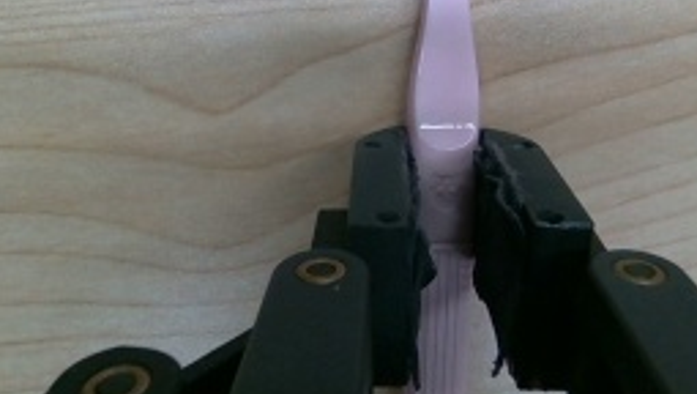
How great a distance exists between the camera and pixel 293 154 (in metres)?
0.11

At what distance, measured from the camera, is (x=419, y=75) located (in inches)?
3.82

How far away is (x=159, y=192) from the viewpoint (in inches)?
4.23

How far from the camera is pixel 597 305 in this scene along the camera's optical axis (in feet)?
0.23

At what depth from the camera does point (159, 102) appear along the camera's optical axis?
10.3cm

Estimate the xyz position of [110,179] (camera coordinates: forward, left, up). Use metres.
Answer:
(0.107, 0.042, 0.003)

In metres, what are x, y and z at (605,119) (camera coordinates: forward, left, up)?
(0.105, -0.047, 0.014)

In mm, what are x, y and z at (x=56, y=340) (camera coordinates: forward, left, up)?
(114, 54, -27)

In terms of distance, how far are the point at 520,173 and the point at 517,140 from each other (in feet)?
0.04

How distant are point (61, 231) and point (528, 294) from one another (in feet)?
0.27

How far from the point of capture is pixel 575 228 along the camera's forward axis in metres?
0.07

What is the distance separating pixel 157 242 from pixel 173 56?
0.110 feet

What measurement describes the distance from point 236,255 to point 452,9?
5.8 centimetres

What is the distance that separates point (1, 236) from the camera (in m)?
0.11

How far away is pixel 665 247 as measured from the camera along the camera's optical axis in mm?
111

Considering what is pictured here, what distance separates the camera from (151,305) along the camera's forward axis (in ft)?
0.37

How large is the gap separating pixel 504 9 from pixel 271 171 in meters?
0.05
